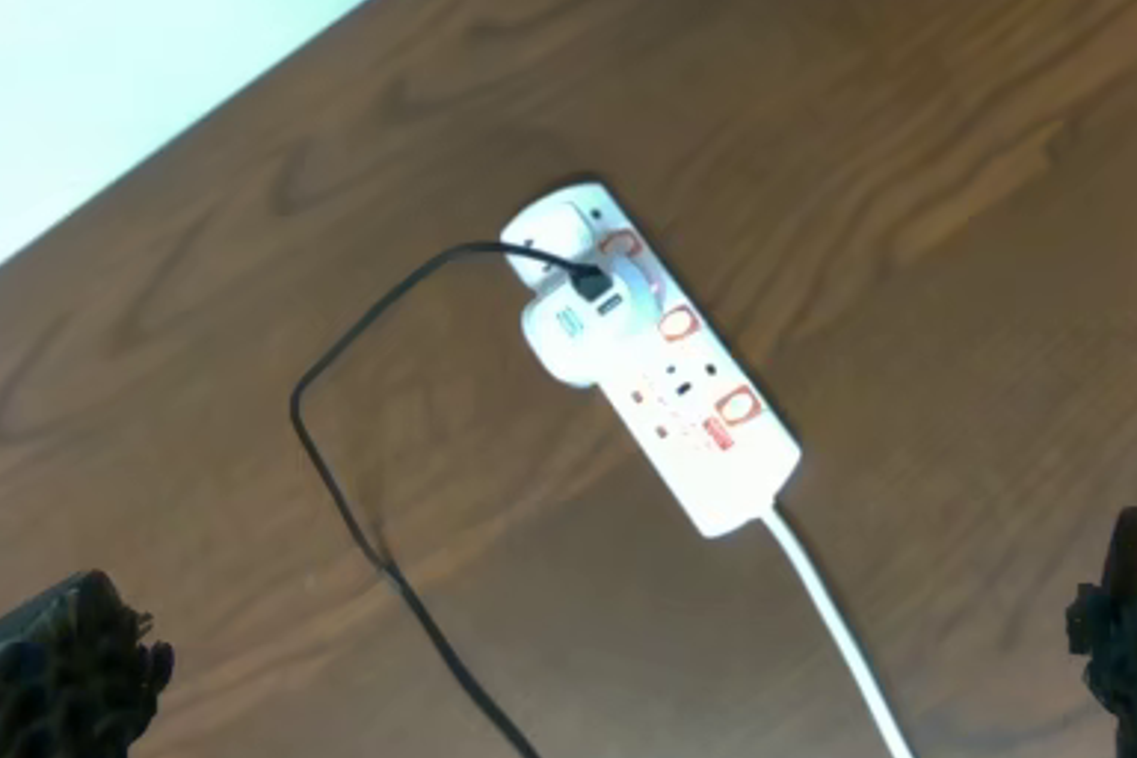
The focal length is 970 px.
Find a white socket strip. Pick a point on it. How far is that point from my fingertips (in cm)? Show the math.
Where the fingertips would meet: pixel (577, 624), depth ≈ 9.5 cm
White socket strip: pixel (712, 433), depth ≈ 49.0 cm
Forward = object depth − fingertip depth = 49.0 − 9.5 = 39.5 cm
Right of the fingertips ≈ 6.7 cm
Down from the fingertips ≈ 4.8 cm
Distance = √(forward² + right² + down²) = √(39.5² + 6.7² + 4.8²) = 40.4 cm
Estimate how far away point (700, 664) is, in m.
0.49
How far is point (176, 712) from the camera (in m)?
0.54
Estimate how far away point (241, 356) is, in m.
0.59
